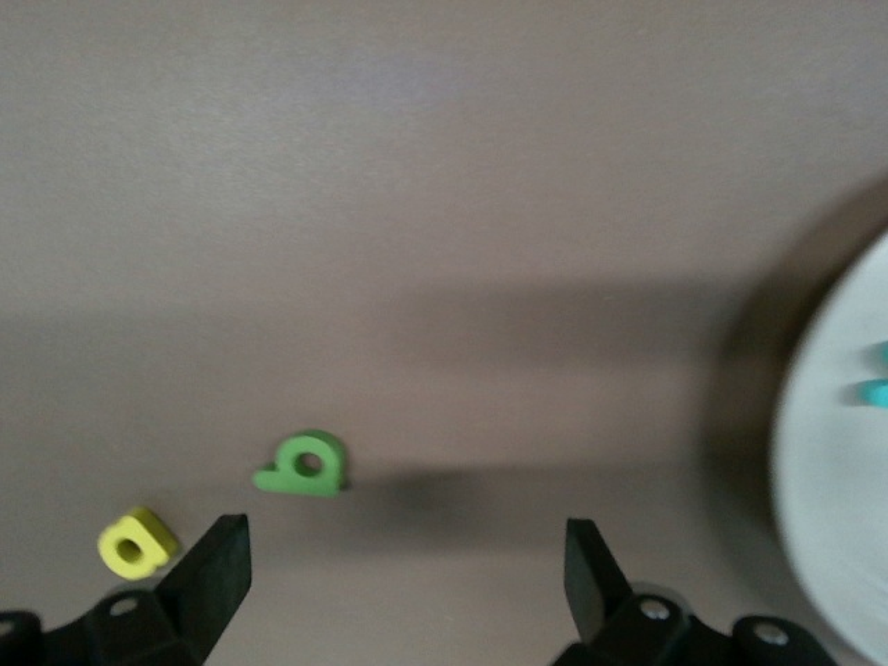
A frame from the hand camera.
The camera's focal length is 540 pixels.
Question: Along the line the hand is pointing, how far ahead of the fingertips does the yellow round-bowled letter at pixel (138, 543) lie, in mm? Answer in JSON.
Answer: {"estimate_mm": 44}

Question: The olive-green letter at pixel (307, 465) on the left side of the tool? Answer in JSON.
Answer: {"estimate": true}

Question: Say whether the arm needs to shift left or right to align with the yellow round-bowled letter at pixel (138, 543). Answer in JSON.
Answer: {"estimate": "left"}

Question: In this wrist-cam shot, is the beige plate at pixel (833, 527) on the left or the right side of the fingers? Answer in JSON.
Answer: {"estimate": "right"}

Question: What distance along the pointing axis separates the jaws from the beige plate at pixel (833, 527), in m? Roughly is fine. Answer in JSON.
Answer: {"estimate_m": 0.02}

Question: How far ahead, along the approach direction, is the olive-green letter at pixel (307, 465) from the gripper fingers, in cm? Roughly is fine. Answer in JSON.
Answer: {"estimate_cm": 4}

